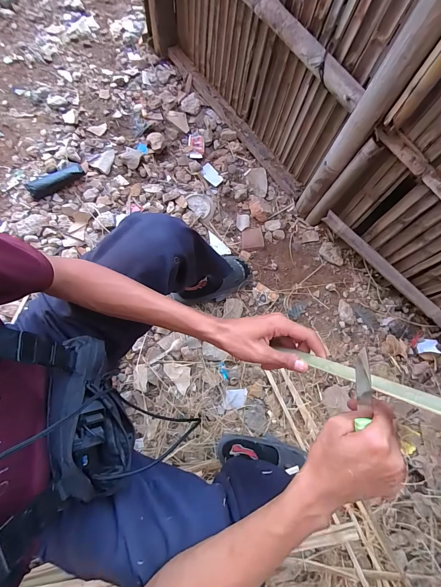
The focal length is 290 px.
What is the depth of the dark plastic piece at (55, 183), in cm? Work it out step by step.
Edges: (29, 193), (83, 169)
Physical span ≈ 22.1 cm
Apparent span = √((83 − 29)² + (193 − 169)²) = 59 px
Depth = focal length × physical span / apparent span = 290 × 22.1 / 59 = 108.6 cm
